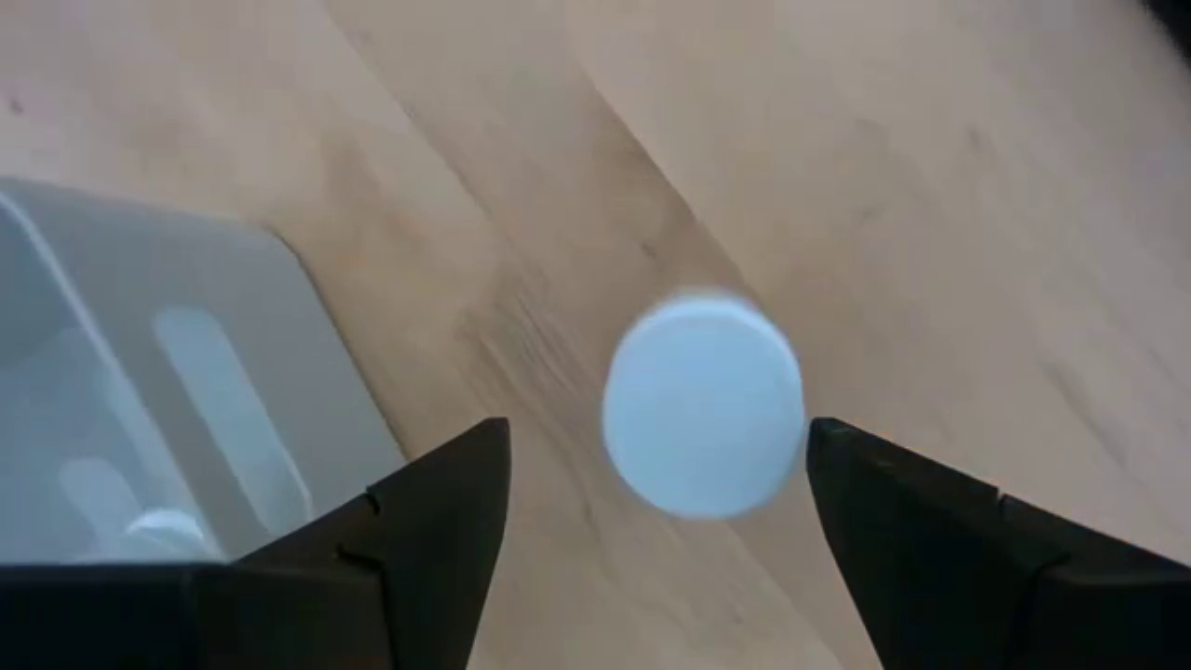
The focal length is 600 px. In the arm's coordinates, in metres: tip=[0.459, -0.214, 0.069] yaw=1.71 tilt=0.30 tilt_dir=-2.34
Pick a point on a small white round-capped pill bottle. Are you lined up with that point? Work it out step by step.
Small white round-capped pill bottle: pixel (704, 402)
Going straight down, the gripper lands at: (659, 429)
Error right in the image ≈ 0.009 m
Error up in the image ≈ 0.006 m
Image right, in the arm's axes = (cos(yaw), sin(yaw)) = (cos(1.71), sin(1.71)) = (-0.139, 0.990)
Image up, in the arm's axes = (-sin(yaw), cos(yaw)) = (-0.990, -0.139)
Move = error right × image right + error up × image up = 0.009 × (-0.139, 0.990) + 0.006 × (-0.990, -0.139) = (-0.007, 0.008) m
New position = tip + move = (0.459, -0.214) + (-0.007, 0.008) = (0.452, -0.206) m
Distance to move = √((-0.007)² + 0.008²) = 0.011 m
Lined up (within 0.02 m)? 0.011 < 0.02, so yes
